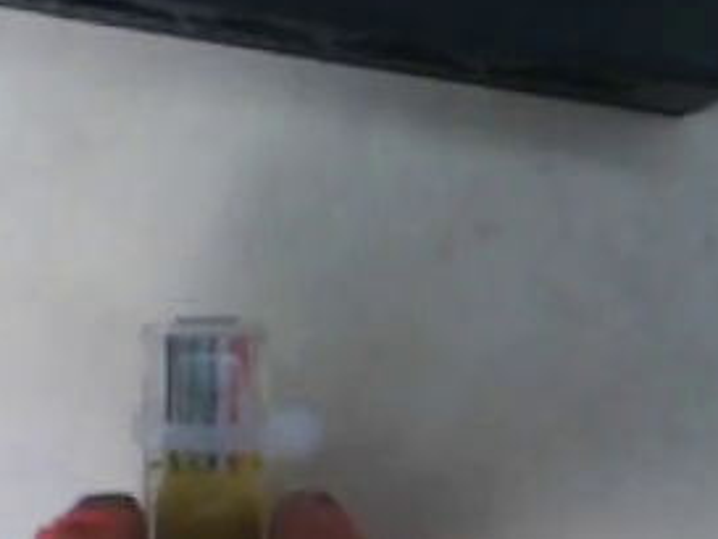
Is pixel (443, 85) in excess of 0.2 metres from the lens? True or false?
False
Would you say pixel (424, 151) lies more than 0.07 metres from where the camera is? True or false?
True
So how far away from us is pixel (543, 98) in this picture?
0.133 metres
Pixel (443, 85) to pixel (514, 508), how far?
0.043 metres
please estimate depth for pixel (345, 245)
0.134 metres
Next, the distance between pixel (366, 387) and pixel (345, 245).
0.015 metres
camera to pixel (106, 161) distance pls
0.135 metres
